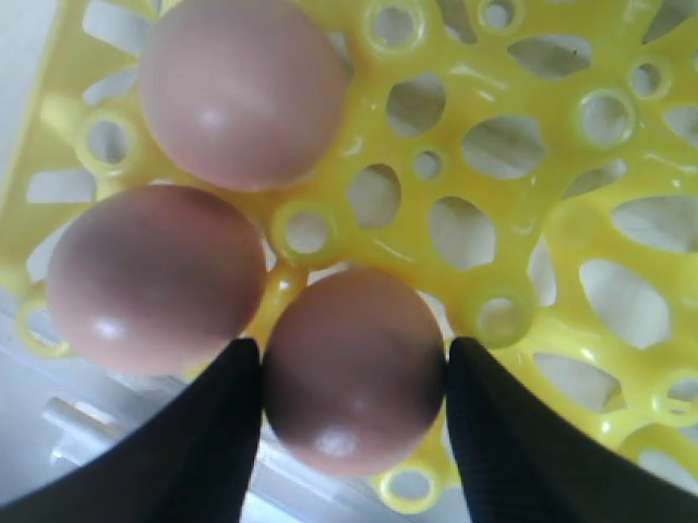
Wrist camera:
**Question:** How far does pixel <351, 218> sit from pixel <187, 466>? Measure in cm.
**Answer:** ~6.7 centimeters

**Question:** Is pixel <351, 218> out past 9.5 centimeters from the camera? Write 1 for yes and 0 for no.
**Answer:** 1

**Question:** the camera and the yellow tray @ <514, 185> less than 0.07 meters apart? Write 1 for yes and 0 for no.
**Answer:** 0

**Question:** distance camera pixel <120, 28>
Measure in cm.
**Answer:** ~14.7 centimeters

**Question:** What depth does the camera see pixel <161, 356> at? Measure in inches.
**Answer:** ~4.3 inches

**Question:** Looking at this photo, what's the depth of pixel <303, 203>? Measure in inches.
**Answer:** ~4.8 inches

